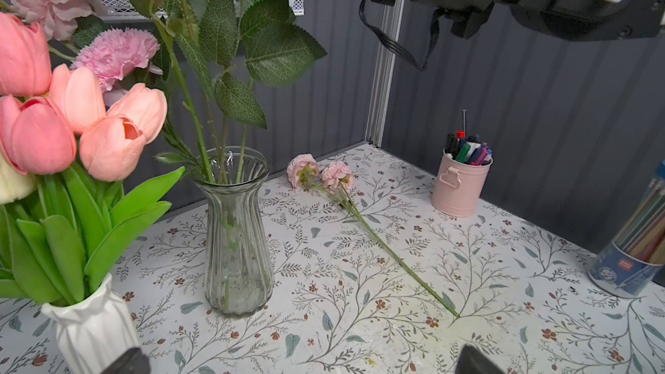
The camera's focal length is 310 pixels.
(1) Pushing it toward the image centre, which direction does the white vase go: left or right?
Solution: right
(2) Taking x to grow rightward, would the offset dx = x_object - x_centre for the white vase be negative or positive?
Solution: negative
